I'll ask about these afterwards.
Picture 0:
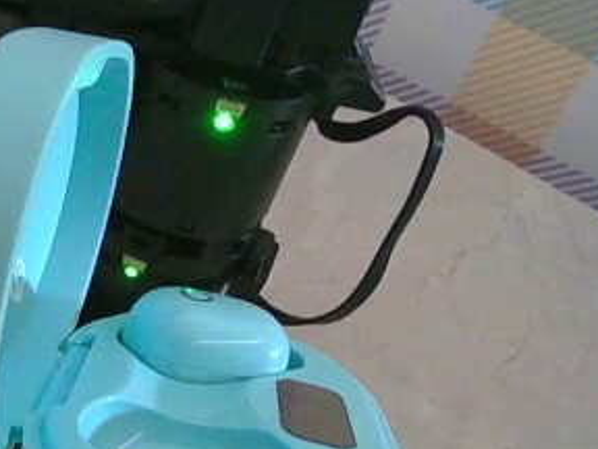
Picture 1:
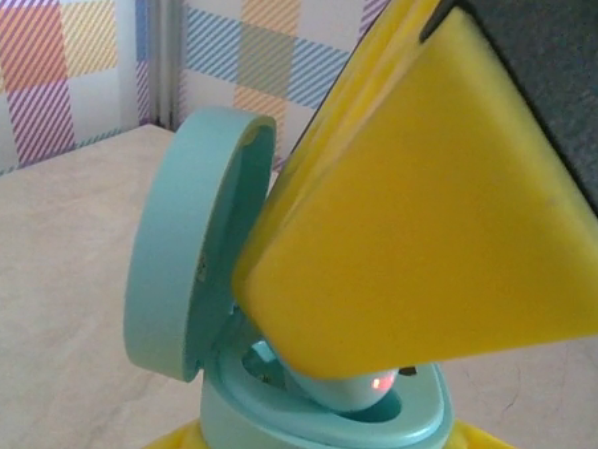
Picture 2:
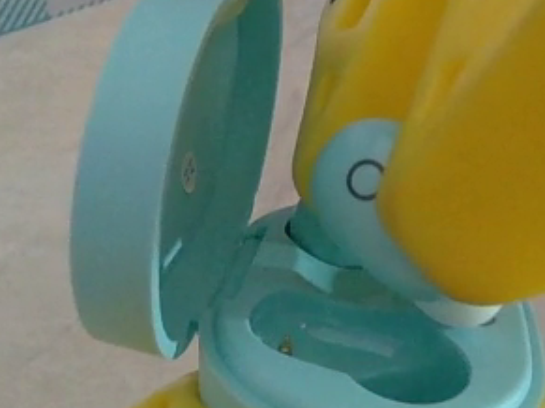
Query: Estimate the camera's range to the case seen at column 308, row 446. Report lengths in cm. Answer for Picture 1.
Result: 6.2 cm.
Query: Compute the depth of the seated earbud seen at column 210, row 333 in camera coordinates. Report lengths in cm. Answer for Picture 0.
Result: 9.5 cm.
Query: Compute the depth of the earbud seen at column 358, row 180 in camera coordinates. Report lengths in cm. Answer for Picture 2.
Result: 7.2 cm.
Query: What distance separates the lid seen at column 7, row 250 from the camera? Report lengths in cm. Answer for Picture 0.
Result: 6.3 cm.
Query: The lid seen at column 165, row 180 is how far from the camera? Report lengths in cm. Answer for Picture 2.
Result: 6.2 cm.
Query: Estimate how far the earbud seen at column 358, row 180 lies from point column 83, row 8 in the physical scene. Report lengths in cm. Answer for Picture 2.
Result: 74.4 cm.
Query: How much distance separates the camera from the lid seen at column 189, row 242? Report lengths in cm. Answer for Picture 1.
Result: 6.0 cm.
